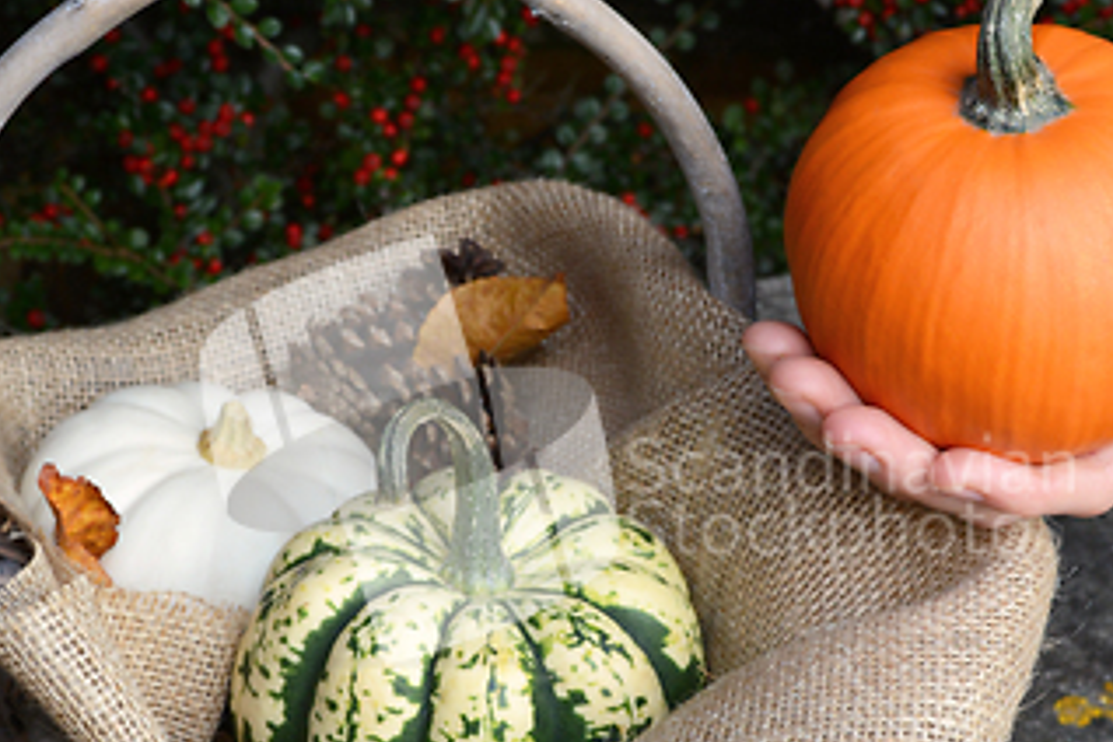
<question>Report the depth value at the green and white striped gourd at pixel (456, 635). [metres] Digits only.</question>
<answer>0.635</answer>
<question>Which is the more distant of the orange pumpkin at pixel (1013, 232) and the white gourd at pixel (204, 481)?</question>
<answer>white gourd</answer>
<question>what depth is the point at (309, 691) at
[metres] Digits only.</question>
<answer>0.649</answer>
<question>Report the point-to-point distance between the white gourd at pixel (204, 481) and the green and white striped gourd at pixel (456, 635). [metres] Digits only.</question>
<answer>0.123</answer>
<question>In this picture, how far from the camera is the point at (120, 470)? [metres] Digits only.</question>
<answer>0.713</answer>
<question>For the log: distance between the orange pumpkin at pixel (1013, 232) and the point at (309, 691)? [metres] Digits only.</question>
<answer>0.226</answer>
<question>Could you estimate how far the point at (316, 680) is from the camera? [metres] Digits only.</question>
<answer>0.647</answer>
